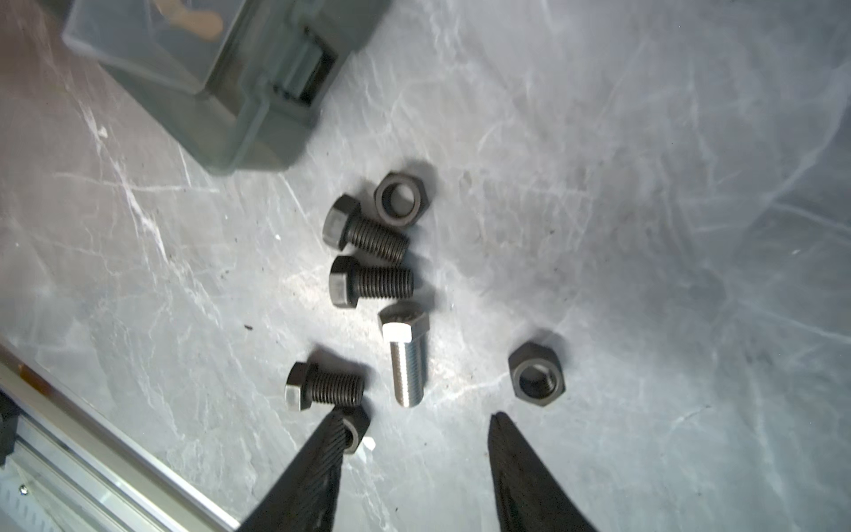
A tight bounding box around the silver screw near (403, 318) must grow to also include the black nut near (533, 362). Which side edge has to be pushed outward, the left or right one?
right
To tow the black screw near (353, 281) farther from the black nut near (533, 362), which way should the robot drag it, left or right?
left
